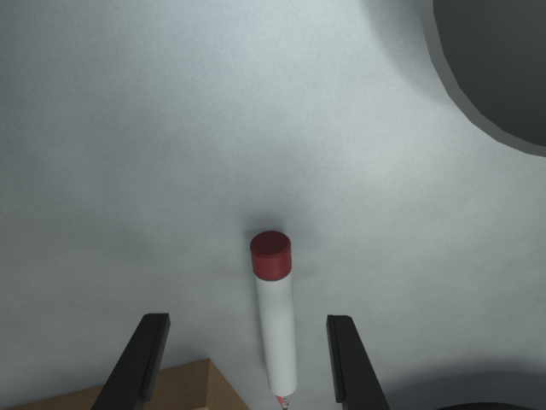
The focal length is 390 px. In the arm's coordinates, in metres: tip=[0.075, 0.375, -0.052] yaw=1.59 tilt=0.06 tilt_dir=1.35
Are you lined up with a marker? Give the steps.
Marker: at (275, 311)
Spot straight below the gripper: (248, 270)
Offset right in the image ≈ 0.011 m
Offset up in the image ≈ -0.008 m
Image right, in the arm's axes = (cos(yaw), sin(yaw)) = (cos(1.59), sin(1.59)) = (-0.019, 1.000)
Image up, in the arm's axes = (-sin(yaw), cos(yaw)) = (-1.000, -0.019)
Move = offset right × image right + offset up × image up = 0.011 × (-0.019, 1.000) + (-0.008) × (-1.000, -0.019) = (0.008, 0.011) m
Target = tip + move = (0.075, 0.375) + (0.008, 0.011) = (0.083, 0.386) m
Length of the move = √(0.008² + 0.011²) = 0.014 m
Lined up (within 0.02 m)? 0.014 < 0.02, so yes
